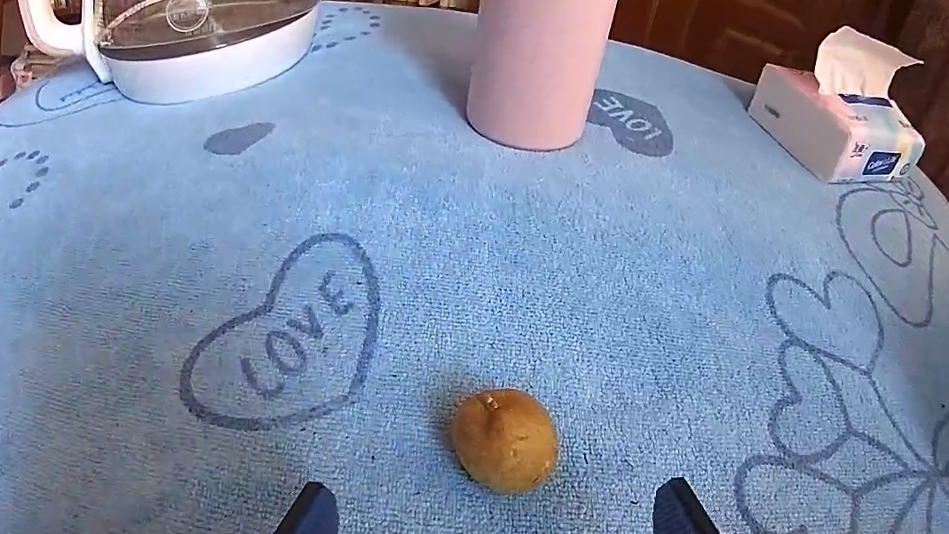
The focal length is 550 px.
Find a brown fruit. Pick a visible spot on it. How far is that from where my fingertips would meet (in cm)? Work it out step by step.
Where the fingertips would meet: at (494, 487), depth: about 13.1 cm
Brown fruit: at (502, 434), depth: about 13.0 cm
Ahead = object depth - fingertip depth = 13.0 - 13.1 = -0.1 cm
Right of the fingertips: about 0.2 cm
Down from the fingertips: about -1.3 cm
Distance = sqrt(ahead^2 + right^2 + down^2) = sqrt((-0.1)^2 + 0.2^2 + (-1.3)^2) = 1.3 cm
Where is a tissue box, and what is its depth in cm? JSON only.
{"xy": [843, 137], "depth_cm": 27.9}
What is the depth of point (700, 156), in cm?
28.1
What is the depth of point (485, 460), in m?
0.13
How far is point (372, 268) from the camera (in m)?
0.18
